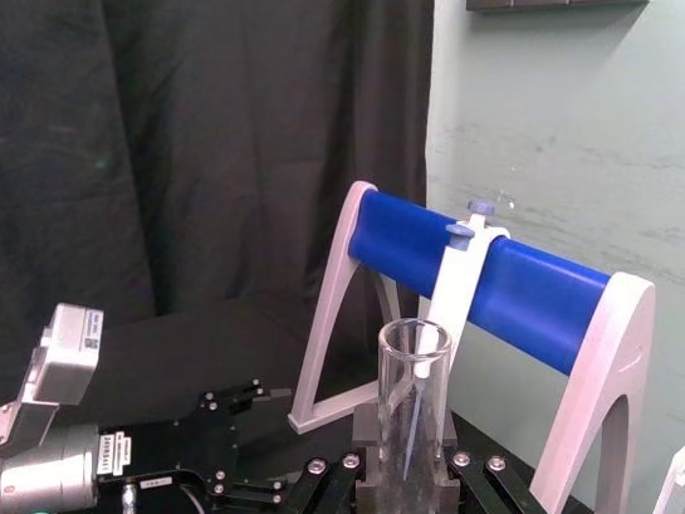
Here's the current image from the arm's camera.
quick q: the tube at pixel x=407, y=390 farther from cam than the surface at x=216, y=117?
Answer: Nope
